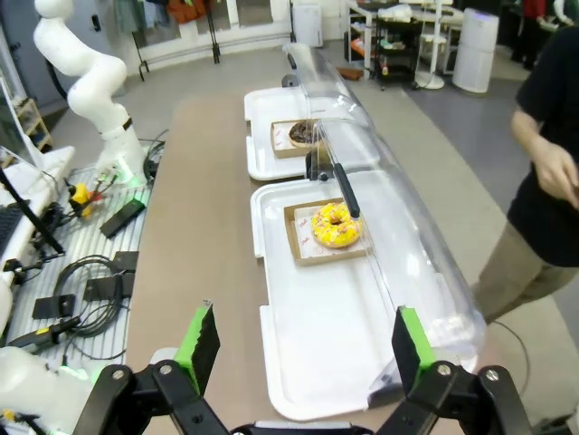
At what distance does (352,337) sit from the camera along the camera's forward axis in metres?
0.470

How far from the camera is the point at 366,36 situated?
2765mm

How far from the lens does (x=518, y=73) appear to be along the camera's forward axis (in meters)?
3.306

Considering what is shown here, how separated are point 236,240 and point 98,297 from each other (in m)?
0.416

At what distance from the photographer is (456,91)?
2840 mm

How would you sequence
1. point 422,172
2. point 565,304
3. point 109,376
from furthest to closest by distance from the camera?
point 422,172 > point 565,304 > point 109,376

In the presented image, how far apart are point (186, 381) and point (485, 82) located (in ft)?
12.123

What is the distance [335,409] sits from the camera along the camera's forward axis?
1.278 feet

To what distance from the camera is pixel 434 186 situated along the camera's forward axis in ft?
6.290

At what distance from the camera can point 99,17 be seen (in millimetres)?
2613

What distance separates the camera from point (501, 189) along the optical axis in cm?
187.9

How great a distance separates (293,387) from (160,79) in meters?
3.987

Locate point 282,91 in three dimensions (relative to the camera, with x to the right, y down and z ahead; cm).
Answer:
(-2.4, -42.8, 99.4)

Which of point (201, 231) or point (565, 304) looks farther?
point (565, 304)

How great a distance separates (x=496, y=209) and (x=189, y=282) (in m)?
1.879

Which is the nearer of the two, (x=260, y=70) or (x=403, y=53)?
(x=403, y=53)

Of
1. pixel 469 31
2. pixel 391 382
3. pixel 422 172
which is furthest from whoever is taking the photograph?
pixel 469 31

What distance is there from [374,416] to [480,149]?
2408 mm

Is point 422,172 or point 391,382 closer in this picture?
point 391,382

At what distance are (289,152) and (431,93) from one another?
2.692m

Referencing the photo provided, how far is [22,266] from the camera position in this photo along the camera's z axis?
0.746 meters

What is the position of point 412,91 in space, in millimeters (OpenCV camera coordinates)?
(1170, -1283, 2831)

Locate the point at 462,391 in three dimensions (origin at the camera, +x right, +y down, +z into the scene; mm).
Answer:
(54, 52, 84)
